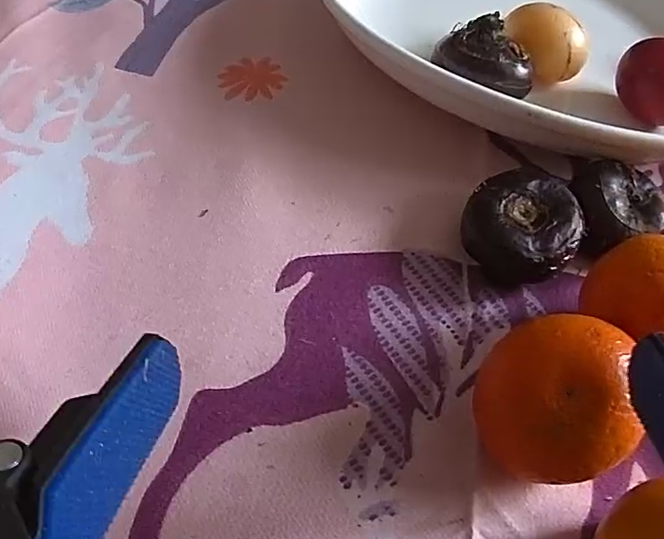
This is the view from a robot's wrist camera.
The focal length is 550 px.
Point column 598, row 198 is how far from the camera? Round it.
approx. 17 centimeters
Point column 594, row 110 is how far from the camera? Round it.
approx. 22 centimeters
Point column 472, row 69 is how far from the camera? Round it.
approx. 20 centimeters
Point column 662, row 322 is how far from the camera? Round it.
approx. 13 centimeters
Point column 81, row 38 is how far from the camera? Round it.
approx. 26 centimeters
